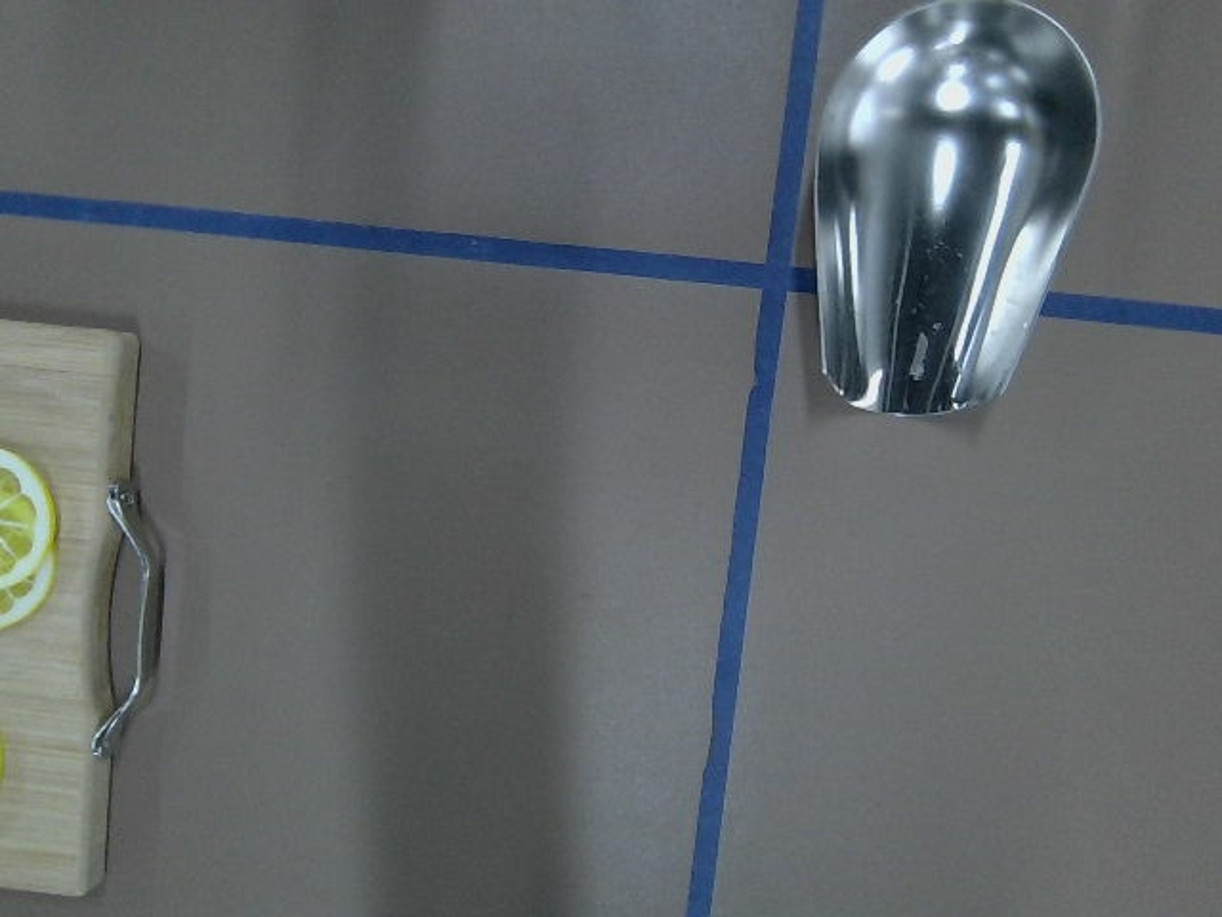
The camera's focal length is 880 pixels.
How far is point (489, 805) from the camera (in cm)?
37.9
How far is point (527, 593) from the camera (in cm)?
37.1
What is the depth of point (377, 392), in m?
0.37
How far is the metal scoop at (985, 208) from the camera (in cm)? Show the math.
Physical span ≈ 9.3 cm
Opposite edges: (814, 208), (1079, 208)
Apparent span = 1079 - 814 = 265 px
Distance = focal length * physical span / apparent span = 880 * 9.3 / 265 = 30.9 cm
